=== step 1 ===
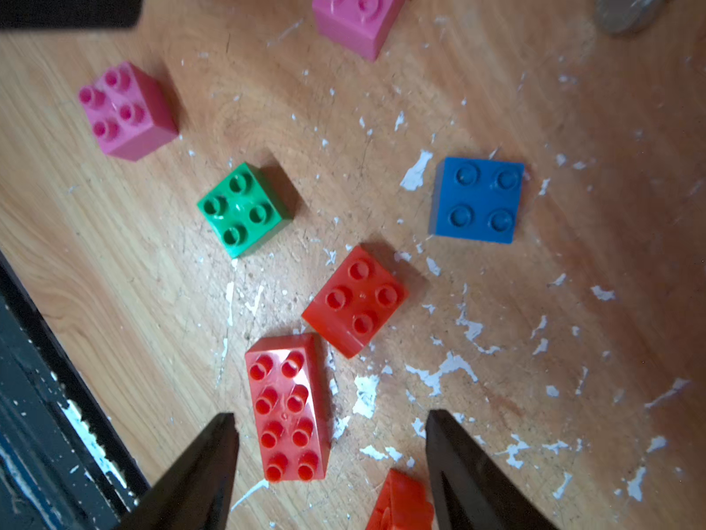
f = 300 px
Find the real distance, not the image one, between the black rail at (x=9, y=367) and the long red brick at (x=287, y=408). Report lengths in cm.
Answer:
19.9 cm
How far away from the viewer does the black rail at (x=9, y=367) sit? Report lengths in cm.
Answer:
18.0 cm
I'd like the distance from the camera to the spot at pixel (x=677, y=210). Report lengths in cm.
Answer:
14.3 cm
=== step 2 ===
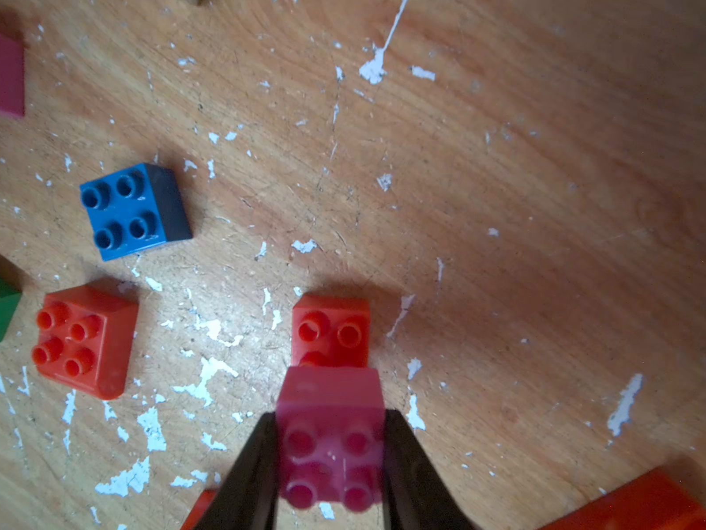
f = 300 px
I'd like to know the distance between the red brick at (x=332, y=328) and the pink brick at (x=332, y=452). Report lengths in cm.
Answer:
4.5 cm
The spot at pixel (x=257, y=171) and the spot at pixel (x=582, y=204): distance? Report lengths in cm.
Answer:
13.9 cm
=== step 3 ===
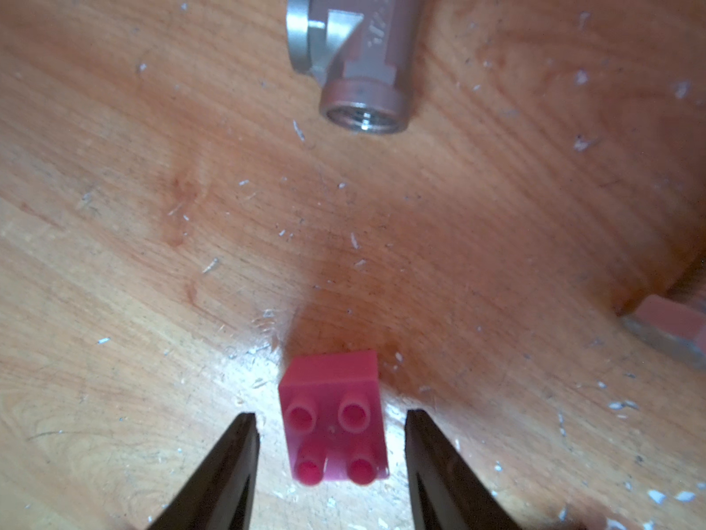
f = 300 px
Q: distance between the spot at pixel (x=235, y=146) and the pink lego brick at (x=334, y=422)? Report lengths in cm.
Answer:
9.1 cm
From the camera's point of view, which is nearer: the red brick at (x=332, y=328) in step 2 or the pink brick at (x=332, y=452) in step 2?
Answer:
the pink brick
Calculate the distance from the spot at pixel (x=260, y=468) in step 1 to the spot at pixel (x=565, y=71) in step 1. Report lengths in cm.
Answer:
24.6 cm
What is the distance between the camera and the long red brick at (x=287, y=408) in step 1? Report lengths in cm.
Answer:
14.3 cm
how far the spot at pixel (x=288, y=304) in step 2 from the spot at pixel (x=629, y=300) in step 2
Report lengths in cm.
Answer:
14.7 cm
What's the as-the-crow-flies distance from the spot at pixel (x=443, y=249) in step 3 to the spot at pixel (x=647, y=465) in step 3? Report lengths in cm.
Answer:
9.7 cm
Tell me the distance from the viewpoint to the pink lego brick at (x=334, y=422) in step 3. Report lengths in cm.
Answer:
8.9 cm
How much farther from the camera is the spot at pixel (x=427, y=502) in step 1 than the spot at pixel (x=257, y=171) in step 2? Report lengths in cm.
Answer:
2.4 cm
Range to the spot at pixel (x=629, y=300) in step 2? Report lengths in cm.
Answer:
13.4 cm
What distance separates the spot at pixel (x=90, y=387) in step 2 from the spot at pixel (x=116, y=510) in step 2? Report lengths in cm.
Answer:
8.1 cm
